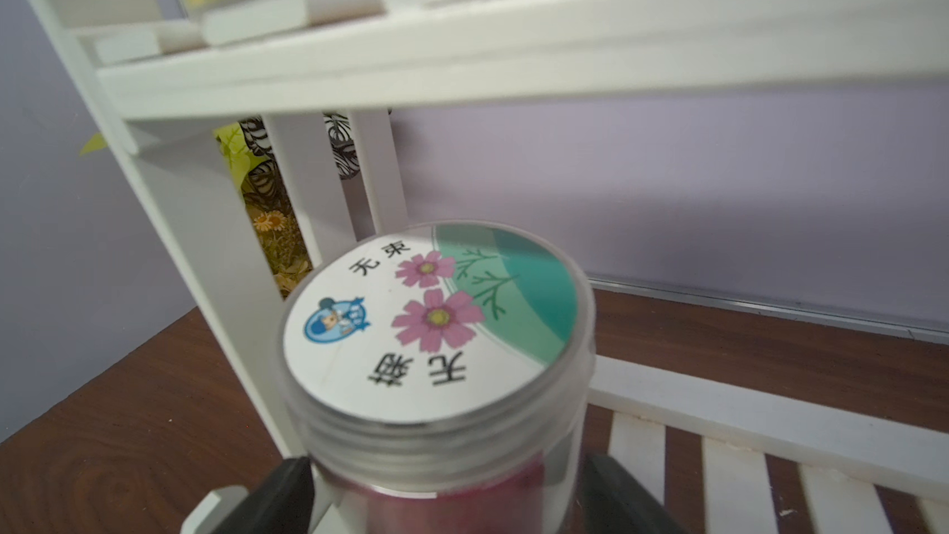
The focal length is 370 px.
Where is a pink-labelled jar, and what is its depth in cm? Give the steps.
Pixel: (435, 369)
Edges: (290, 410), (584, 410)
Size in pixels = 584 - 290 = 294 px
Real size ≈ 6.6 cm
Depth = focal length × real size / size in pixels = 370 × 6.6 / 294 = 8.3 cm
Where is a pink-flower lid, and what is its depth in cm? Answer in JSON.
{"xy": [427, 323], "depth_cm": 9.4}
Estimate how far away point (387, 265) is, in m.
0.116
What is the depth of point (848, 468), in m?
0.132
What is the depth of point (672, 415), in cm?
15.8
